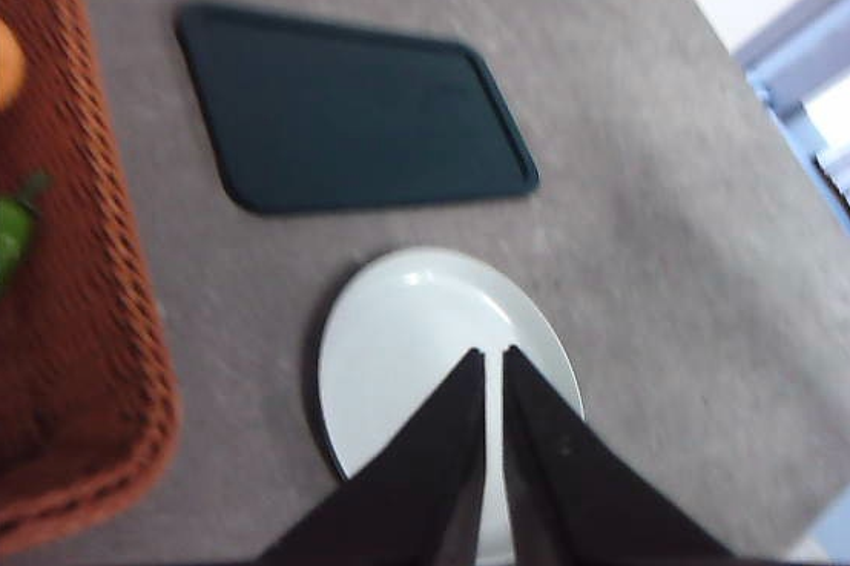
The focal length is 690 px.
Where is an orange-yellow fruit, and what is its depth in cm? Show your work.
Position in the image: (8, 54)
Endpoints: (9, 28), (9, 106)
Span in pixels = 106 − 28 = 78 px
Physical span ≈ 3.6 cm
Depth = focal length × physical span ÷ span in pixels = 690 × 3.6 ÷ 78 = 31.8 cm
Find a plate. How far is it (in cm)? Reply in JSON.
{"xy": [424, 306], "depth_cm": 44.3}
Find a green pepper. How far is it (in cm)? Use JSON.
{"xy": [14, 213], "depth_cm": 28.8}
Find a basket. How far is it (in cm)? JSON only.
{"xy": [86, 405], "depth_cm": 27.4}
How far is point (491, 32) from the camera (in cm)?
68.5
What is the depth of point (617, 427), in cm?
49.9
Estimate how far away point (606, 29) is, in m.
0.854
